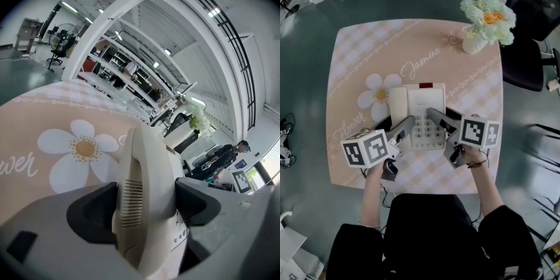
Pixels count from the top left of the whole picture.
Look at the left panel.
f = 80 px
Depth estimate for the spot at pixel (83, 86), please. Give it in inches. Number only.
11.6
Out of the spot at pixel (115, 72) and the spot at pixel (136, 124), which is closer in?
spot at pixel (136, 124)
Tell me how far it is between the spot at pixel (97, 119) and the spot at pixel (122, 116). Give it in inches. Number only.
5.4
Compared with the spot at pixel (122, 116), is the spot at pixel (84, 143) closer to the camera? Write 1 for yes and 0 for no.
1
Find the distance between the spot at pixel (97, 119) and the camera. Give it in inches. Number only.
9.4
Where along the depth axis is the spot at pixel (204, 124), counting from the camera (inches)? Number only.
10.3
